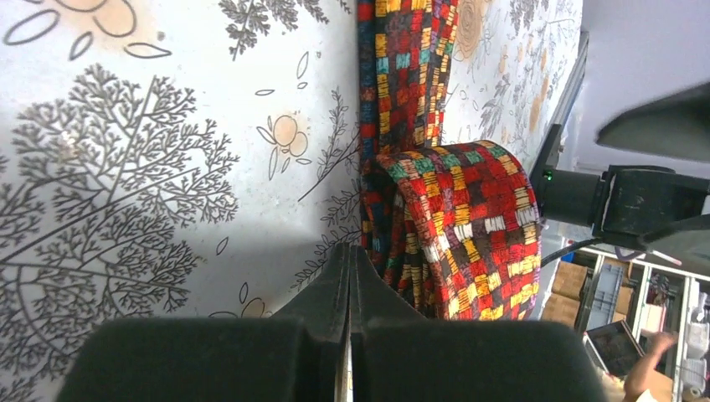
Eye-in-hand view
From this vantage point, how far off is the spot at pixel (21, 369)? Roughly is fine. around 3 inches
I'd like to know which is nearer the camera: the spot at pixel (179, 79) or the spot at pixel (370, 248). the spot at pixel (179, 79)
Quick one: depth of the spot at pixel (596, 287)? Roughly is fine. around 136 inches
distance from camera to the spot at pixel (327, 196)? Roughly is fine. around 5 inches
